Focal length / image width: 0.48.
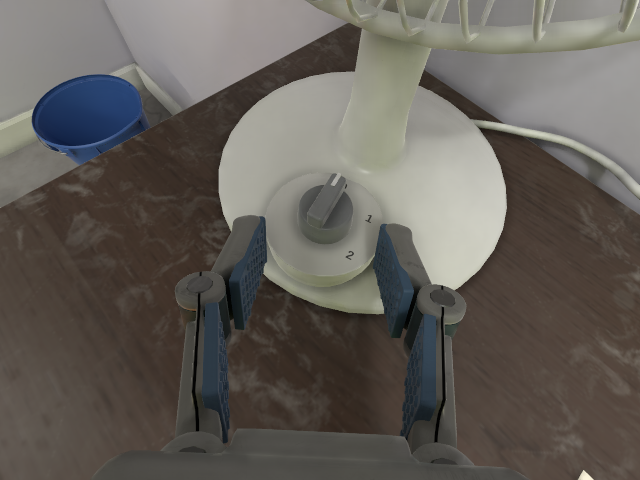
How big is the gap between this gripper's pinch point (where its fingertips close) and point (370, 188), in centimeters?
8.0

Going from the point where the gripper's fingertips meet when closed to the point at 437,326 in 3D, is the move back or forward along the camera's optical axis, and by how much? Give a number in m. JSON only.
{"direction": "back", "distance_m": 0.043}

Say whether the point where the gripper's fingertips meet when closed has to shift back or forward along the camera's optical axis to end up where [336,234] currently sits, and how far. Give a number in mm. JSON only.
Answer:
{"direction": "forward", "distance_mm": 35}

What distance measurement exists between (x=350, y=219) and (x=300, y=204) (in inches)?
1.11

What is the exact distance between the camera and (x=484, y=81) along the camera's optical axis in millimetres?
273

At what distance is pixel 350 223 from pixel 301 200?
0.097ft

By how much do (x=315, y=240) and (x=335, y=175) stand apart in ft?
0.12

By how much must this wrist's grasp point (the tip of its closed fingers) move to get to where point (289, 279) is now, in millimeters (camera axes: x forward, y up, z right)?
(56, -16, -19)

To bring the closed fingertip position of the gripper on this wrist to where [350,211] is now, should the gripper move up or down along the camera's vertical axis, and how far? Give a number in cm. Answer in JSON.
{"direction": "up", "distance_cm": 2.3}

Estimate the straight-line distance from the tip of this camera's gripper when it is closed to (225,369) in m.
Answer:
0.06

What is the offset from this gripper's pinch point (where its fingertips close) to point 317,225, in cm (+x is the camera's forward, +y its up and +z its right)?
(2.5, 1.5, -0.2)

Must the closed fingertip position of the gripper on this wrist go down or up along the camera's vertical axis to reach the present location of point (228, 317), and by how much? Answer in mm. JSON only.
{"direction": "down", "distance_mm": 18}

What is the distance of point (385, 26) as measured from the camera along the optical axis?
0.11m

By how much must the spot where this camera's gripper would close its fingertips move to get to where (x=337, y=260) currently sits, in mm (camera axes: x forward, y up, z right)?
(39, -3, 9)

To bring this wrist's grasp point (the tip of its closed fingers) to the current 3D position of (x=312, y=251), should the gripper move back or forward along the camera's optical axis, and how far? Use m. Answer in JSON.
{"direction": "forward", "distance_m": 0.041}

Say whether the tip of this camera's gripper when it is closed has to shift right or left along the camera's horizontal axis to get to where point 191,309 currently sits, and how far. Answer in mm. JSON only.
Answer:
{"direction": "left", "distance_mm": 39}

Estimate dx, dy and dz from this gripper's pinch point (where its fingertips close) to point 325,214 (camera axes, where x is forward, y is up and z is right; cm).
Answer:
(2.3, 2.1, 0.2)

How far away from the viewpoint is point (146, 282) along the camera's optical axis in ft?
0.67

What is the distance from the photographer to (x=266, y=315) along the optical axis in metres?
0.20

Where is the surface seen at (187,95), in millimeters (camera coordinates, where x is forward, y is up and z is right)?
(965, 439, -402)
